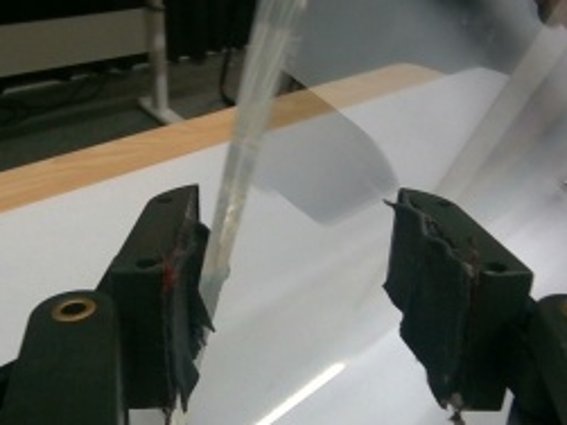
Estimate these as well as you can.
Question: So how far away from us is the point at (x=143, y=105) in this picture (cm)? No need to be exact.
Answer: roughly 192 centimeters

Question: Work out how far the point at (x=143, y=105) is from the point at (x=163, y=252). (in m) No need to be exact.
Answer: roughly 1.97 meters

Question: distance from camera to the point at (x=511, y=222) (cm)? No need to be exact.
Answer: roughly 32 centimeters

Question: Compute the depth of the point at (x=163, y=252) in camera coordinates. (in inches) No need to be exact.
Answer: roughly 3 inches

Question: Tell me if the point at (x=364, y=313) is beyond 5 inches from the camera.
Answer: yes

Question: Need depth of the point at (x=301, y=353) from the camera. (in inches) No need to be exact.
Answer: roughly 9 inches

